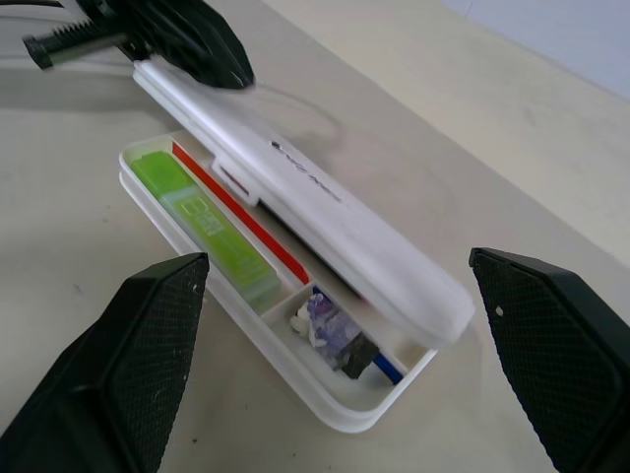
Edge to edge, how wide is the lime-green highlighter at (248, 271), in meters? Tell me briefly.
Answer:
In reality, the lime-green highlighter at (248, 271) is 0.020 meters wide.
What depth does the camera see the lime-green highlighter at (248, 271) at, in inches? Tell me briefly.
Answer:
Looking through the camera, the lime-green highlighter at (248, 271) is about 7.0 inches away.
